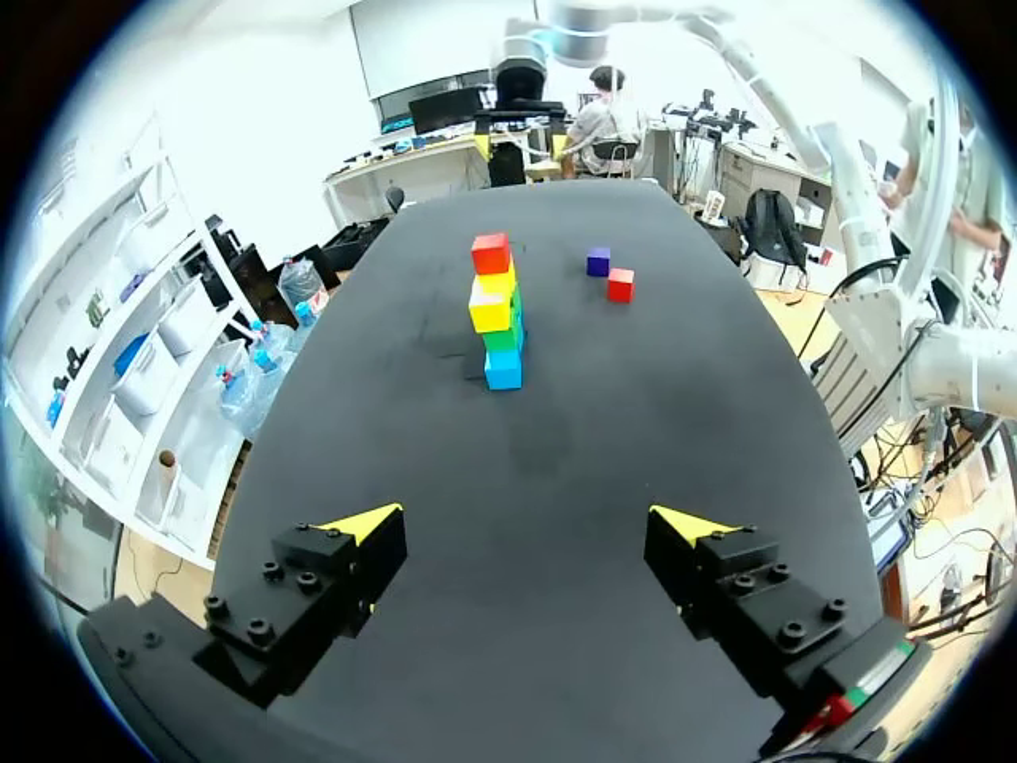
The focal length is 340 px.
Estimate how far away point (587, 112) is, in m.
1.51
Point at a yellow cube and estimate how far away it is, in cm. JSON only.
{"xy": [488, 309], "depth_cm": 27.9}
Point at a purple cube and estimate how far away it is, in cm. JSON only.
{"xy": [598, 261], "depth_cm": 42.2}
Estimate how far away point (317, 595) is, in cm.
5.0
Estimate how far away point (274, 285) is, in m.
1.49
